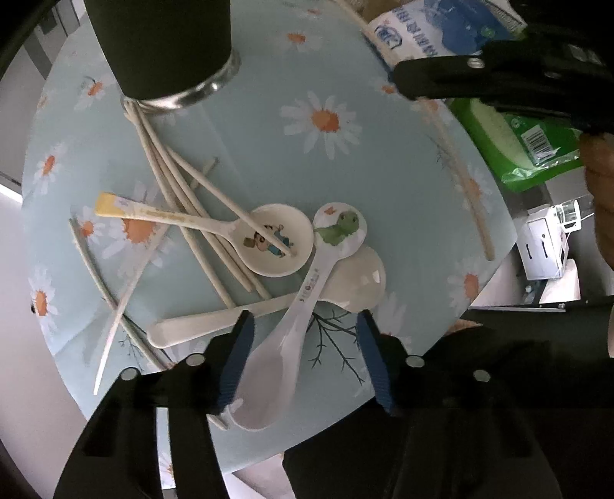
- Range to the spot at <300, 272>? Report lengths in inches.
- Close to 5.6 inches.
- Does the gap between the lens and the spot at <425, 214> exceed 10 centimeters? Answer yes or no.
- yes
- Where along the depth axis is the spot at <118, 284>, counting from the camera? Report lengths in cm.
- Around 11.6 centimeters.
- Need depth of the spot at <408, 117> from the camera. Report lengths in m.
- Close to 0.182 meters.
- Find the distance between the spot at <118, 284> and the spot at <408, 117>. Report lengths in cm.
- My estimate is 27.2 centimeters.
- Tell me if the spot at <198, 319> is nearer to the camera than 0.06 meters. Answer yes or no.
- no
